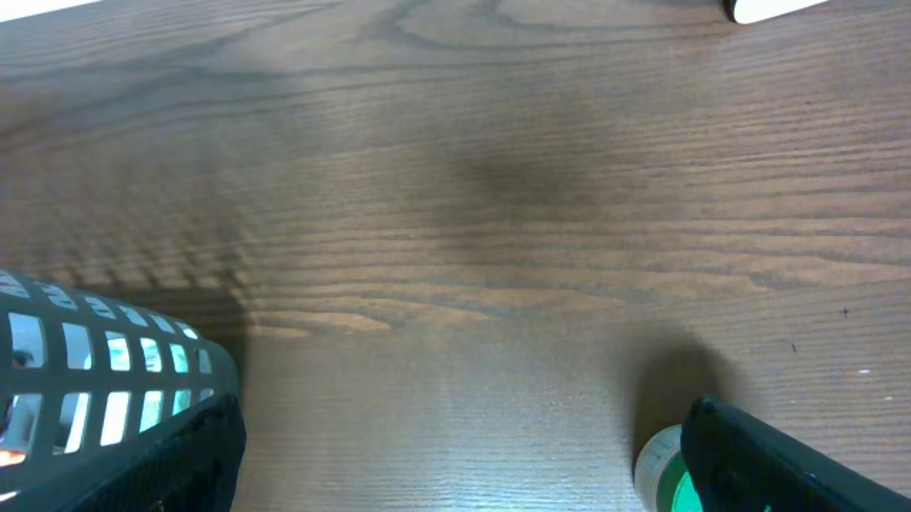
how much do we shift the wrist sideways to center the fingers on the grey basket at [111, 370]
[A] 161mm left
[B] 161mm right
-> [A]
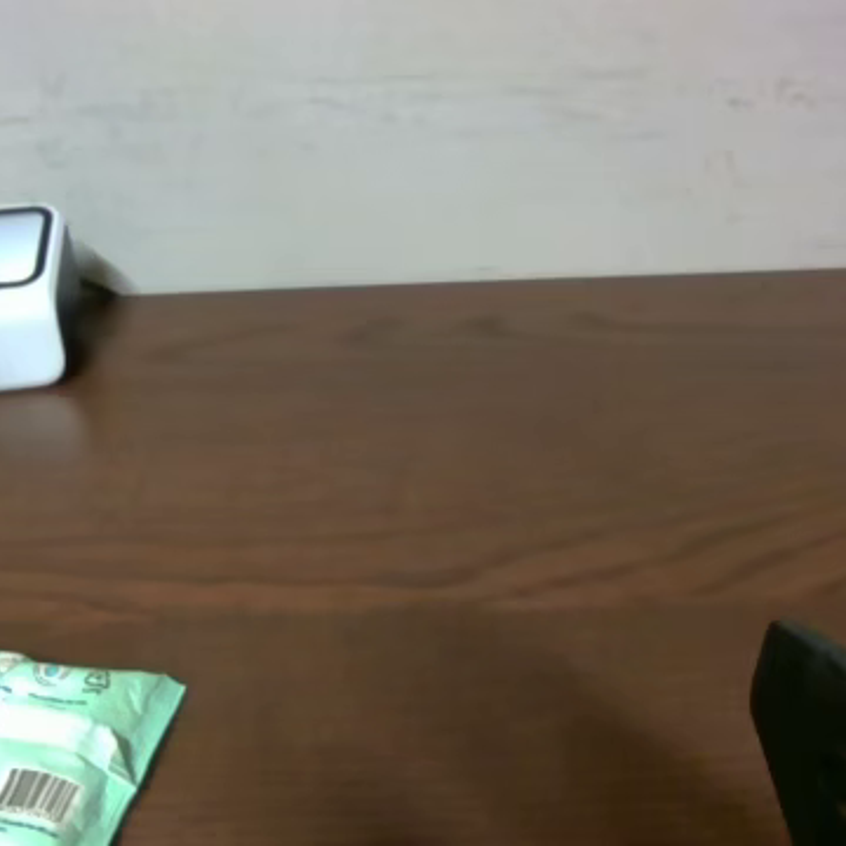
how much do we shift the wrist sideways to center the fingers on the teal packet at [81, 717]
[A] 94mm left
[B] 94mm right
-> [A]
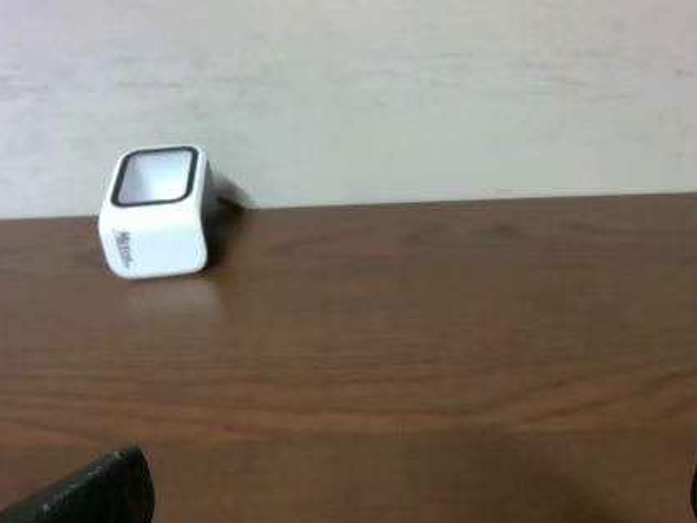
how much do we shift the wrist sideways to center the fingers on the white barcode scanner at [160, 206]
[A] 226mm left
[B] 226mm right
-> [A]
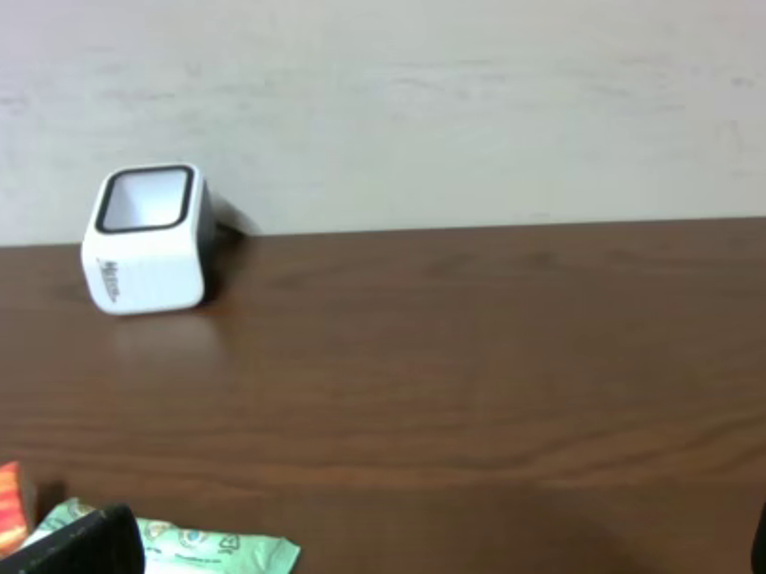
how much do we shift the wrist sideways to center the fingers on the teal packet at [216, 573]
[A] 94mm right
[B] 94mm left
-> [B]
